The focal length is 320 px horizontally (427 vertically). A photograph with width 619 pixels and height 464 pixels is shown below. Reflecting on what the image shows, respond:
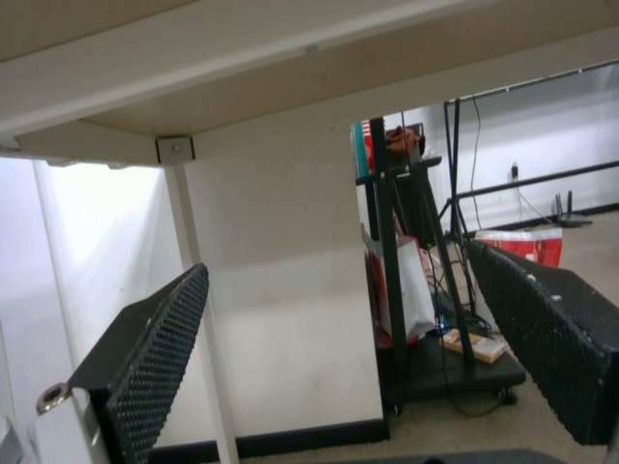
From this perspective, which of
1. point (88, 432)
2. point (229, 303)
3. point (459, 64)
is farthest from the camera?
point (229, 303)

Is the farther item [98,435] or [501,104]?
[501,104]

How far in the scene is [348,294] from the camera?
88.6 centimetres

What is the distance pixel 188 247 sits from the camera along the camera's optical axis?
0.811 m

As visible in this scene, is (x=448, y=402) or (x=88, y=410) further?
(x=448, y=402)

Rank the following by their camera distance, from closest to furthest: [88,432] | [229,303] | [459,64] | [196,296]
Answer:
[88,432] < [196,296] < [459,64] < [229,303]

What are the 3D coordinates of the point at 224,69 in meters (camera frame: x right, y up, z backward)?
(-0.079, 0.115, -0.286)

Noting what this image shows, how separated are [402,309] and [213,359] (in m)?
0.582

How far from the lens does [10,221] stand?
83.3cm

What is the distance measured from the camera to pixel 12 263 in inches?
32.41

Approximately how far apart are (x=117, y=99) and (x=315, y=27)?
19.4 centimetres

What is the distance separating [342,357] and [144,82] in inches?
29.91

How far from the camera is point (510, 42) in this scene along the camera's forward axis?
56.1 cm

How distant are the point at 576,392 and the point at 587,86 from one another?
3600 mm

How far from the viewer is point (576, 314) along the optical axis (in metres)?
0.075

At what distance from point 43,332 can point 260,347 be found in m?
0.627

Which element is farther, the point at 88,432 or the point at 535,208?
the point at 535,208

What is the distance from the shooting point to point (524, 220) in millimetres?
2807

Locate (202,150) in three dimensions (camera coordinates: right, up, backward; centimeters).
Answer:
(-26.4, 15.9, -76.7)

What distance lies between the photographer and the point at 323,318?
900 mm

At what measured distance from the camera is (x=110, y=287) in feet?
3.151

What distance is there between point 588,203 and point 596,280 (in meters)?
1.554

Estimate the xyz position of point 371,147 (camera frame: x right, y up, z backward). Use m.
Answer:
(0.185, 0.209, -0.977)
